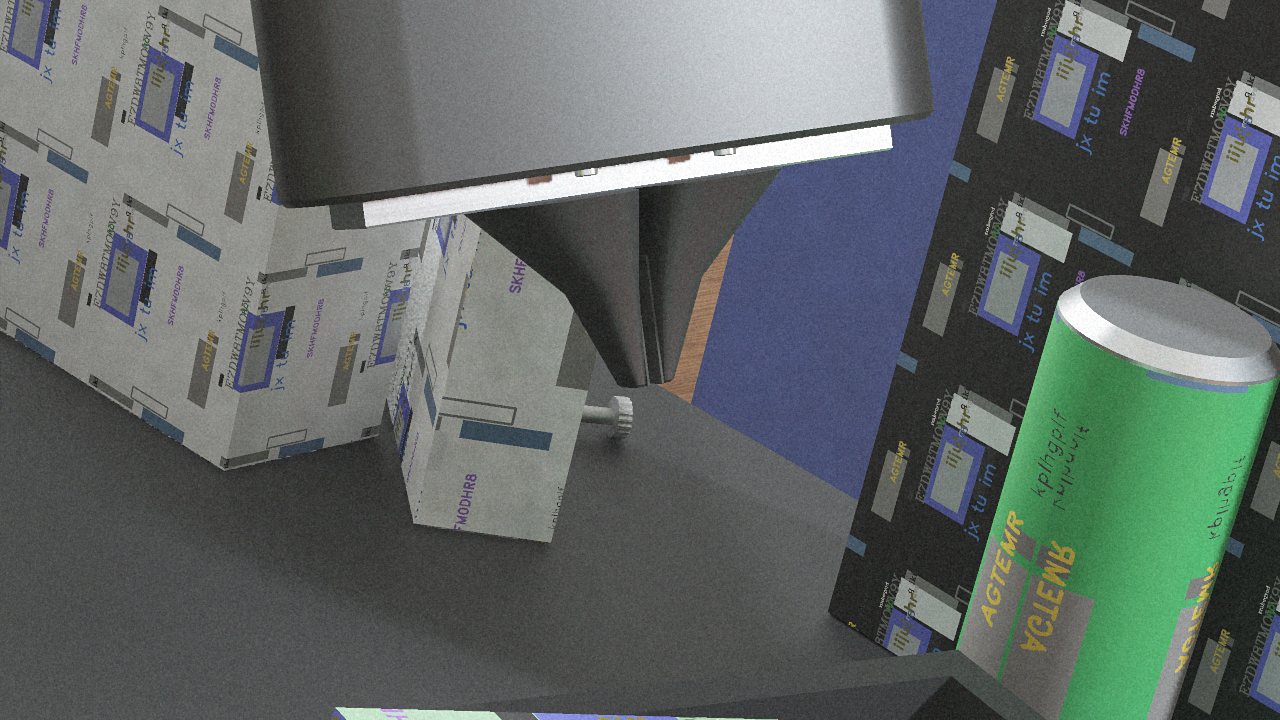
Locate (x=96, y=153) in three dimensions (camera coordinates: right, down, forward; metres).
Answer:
(-0.144, -0.055, 0.977)

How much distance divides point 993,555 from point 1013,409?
0.073 meters

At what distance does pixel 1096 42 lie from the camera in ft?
2.908

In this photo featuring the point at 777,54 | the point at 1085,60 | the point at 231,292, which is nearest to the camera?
the point at 777,54

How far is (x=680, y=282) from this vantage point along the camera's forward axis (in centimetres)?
78.9

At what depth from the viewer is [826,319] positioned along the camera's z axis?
2.632 m

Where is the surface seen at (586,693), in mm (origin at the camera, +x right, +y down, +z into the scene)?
(-11, 66, 729)

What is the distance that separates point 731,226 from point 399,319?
8.65 inches

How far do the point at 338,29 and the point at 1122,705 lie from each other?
24.9 cm

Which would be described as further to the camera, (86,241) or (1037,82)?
(86,241)

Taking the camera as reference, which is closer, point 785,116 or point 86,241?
point 785,116

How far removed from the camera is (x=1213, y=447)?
0.823 m

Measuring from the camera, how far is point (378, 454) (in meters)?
0.997

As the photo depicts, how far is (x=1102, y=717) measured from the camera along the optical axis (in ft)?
2.776

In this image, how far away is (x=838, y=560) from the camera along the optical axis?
100.2 centimetres

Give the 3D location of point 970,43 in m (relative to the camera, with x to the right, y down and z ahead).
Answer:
(0.226, -0.216, 2.515)

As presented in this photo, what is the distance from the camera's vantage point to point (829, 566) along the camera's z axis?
3.270 feet

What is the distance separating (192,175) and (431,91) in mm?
222

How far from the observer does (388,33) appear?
0.741 metres

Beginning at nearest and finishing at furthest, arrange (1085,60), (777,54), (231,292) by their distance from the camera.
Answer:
(777,54) < (1085,60) < (231,292)

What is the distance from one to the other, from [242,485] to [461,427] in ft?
0.197

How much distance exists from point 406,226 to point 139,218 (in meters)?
0.070

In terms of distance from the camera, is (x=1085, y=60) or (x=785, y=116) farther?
(x=1085, y=60)
